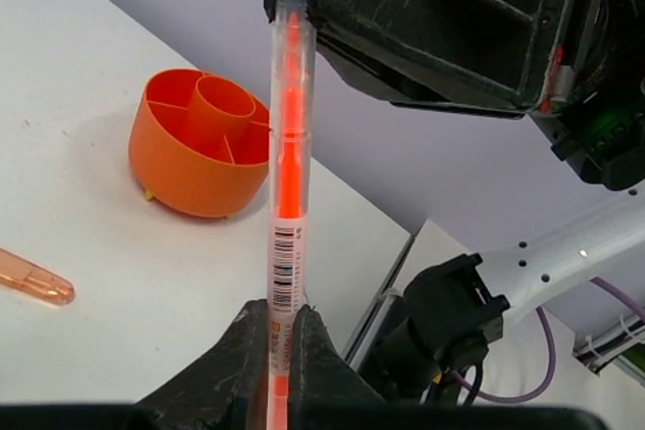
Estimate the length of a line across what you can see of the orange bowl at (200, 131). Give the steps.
Actual size ≈ 14.6 cm
Opposite edges: (181, 210), (222, 78)
Size in the image = √((222 - 181)² + (210 - 78)²) = 138 px
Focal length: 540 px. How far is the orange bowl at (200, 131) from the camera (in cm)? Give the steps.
Depth = focal length × actual size / size in the image = 540 × 14.6 / 138 = 57.1 cm
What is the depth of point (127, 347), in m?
0.440
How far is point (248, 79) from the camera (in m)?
0.790
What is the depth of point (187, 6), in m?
0.769
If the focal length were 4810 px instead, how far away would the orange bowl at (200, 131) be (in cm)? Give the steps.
Depth = focal length × actual size / size in the image = 4810 × 14.6 / 138 = 508.9 cm
